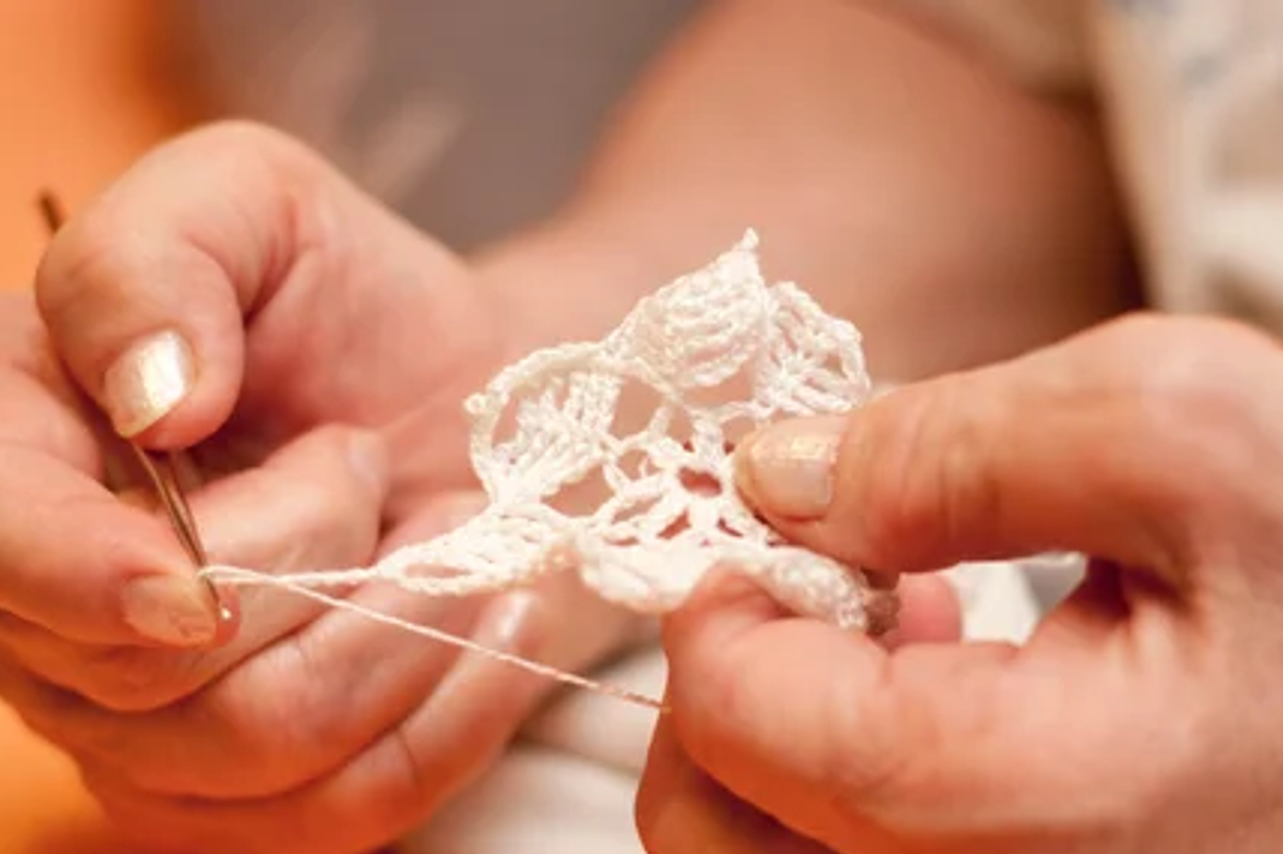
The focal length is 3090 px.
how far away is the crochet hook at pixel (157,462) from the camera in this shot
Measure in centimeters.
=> 37.5 cm
